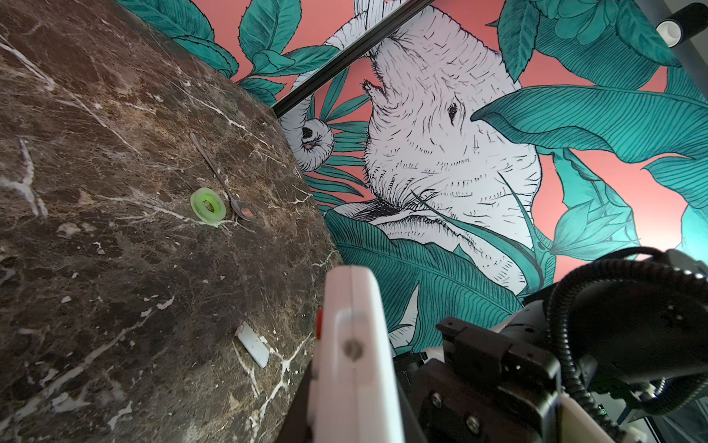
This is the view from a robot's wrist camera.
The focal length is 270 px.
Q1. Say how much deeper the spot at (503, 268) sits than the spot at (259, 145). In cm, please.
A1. 11.5 centimeters

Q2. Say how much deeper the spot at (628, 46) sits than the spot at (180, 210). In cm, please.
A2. 31.9 centimeters

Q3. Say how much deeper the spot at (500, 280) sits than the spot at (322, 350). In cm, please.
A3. 70.8 centimeters

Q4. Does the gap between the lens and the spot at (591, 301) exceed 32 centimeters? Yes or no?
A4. no

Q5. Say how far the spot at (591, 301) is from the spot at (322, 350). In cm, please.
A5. 19.5 centimeters

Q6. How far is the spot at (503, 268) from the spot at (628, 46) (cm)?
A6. 58.4 centimeters

